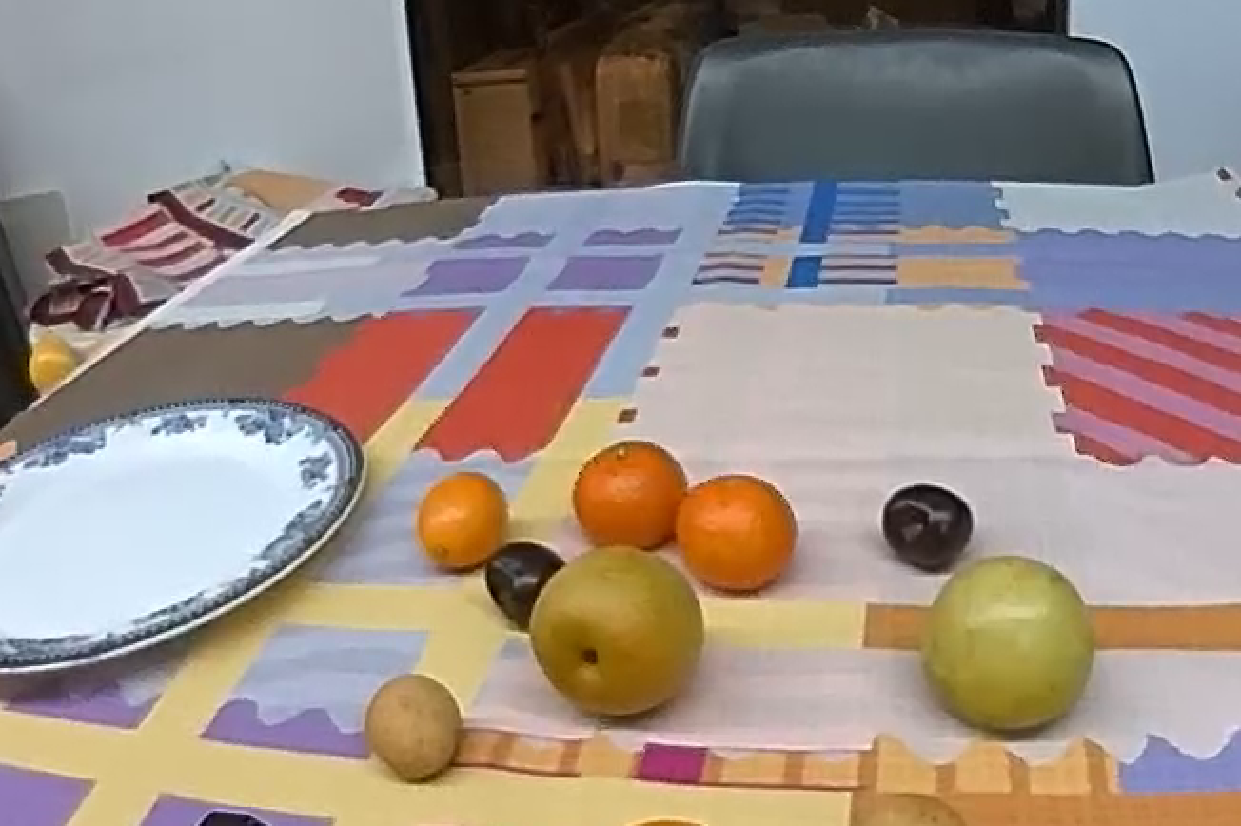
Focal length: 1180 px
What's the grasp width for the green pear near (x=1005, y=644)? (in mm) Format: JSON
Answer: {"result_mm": 48}
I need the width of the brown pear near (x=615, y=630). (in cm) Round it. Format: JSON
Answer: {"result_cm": 5}
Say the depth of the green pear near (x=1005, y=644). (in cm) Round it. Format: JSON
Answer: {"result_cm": 31}
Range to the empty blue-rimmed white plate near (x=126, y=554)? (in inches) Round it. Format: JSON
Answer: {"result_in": 16}
